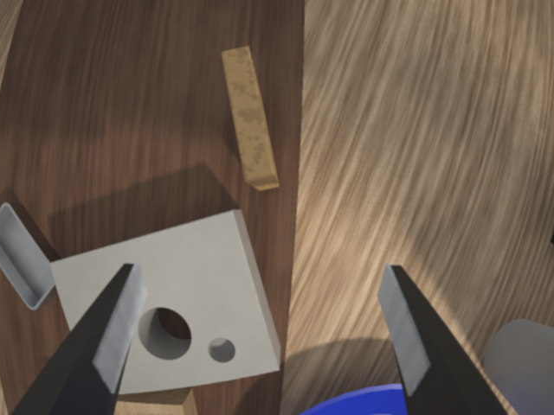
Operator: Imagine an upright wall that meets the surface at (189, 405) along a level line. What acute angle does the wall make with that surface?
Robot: 0 deg
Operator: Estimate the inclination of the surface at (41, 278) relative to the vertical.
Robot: 90 deg
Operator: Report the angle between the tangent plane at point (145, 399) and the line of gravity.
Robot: 1 deg
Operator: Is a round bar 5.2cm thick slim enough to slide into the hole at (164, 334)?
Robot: no
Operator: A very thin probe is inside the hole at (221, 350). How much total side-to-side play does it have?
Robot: 1.3cm
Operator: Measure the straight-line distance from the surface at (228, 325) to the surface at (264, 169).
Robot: 7.8cm
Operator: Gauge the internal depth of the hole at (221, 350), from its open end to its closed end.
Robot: 0.7cm
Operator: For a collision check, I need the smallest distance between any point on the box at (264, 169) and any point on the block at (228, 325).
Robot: 1.4cm
